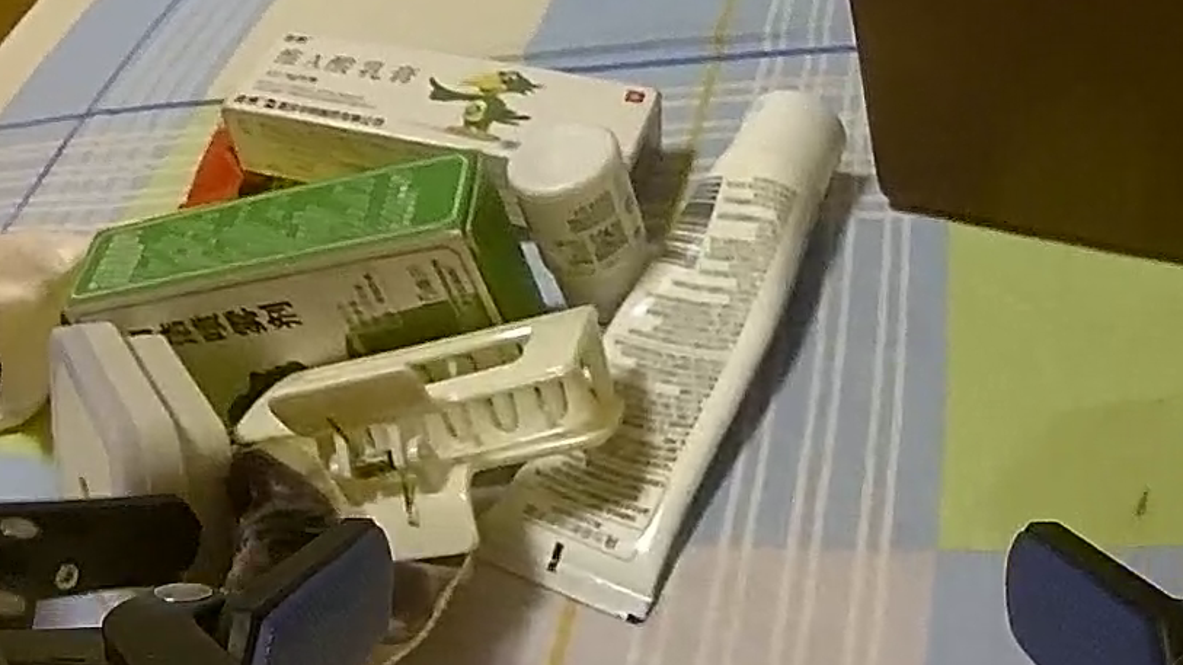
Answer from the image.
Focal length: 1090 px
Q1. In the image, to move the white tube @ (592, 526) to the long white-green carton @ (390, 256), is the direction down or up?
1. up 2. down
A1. 1

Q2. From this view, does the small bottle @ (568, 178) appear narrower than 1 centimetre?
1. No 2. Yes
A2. 1

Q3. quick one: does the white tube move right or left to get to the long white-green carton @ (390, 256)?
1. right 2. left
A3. 2

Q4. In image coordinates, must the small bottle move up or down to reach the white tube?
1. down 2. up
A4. 1

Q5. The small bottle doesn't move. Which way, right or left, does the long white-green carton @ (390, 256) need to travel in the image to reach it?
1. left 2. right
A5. 2

